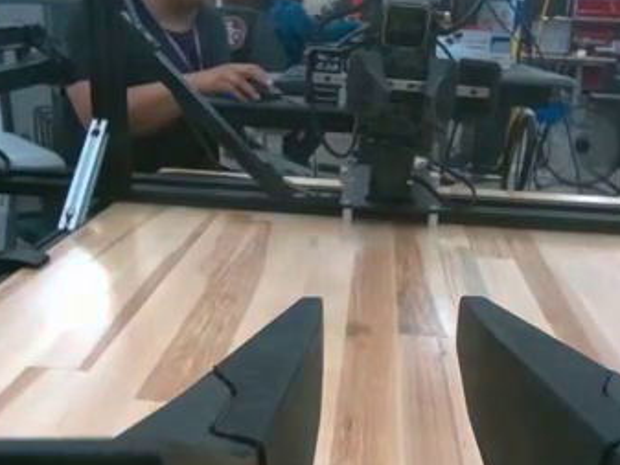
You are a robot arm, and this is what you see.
Q: If I'm looking through this camera, how far away is the table at [361, 324]?
A: 505 mm
Q: Next: point [604, 35] or point [35, 32], which is closer to the camera?
A: Point [35, 32]
Q: What is the distance between the table at [361, 324] and point [35, 32], measured point to point?
A: 753 mm
Q: Would you say point [405, 142] lies more than 2000 mm from where the camera is? (Y/N)
A: N
Q: Give me the depth of point [372, 263].
A: 628 mm
Q: I'd like to know the distance between point [405, 142] and point [87, 204].
A: 386 mm
